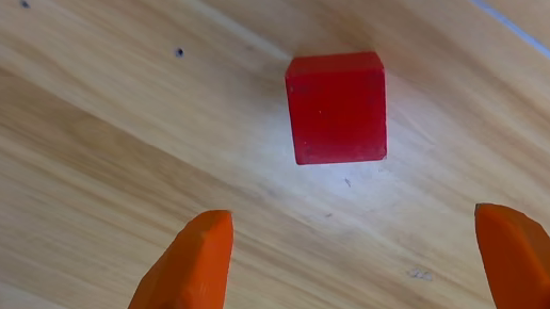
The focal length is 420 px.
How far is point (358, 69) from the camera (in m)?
0.168
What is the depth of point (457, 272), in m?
0.262
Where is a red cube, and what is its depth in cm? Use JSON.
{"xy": [335, 92], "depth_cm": 16.9}
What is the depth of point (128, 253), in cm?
25.6
